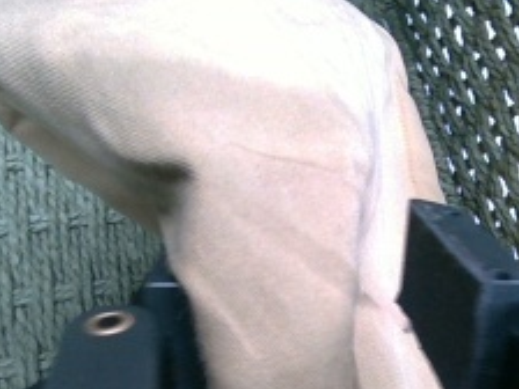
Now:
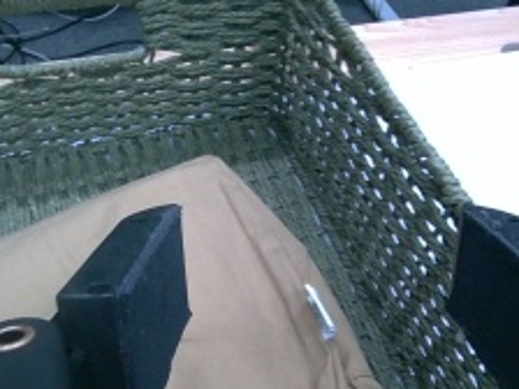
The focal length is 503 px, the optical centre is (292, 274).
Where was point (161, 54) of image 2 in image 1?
out of view
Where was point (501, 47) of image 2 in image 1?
out of view
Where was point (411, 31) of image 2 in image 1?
out of view
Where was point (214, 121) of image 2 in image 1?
out of view
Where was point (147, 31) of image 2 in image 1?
out of view
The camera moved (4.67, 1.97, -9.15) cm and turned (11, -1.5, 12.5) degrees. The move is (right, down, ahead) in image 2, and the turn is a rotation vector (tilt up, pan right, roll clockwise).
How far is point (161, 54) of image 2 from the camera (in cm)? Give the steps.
Match in image 1: out of view, so can't triangulate
Depth by eye ≈ 29.2 cm
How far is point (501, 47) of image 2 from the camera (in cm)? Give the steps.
Match in image 1: out of view, so can't triangulate
Depth by eye ≈ 50.4 cm
